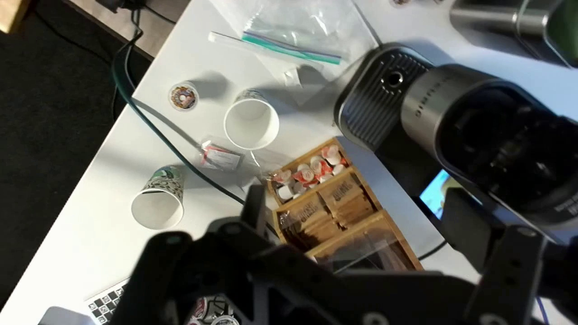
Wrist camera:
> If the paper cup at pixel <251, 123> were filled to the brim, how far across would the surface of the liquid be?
About 82 mm.
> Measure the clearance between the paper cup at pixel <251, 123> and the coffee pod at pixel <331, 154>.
About 138 mm.
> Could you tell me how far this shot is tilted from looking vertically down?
About 29 deg.
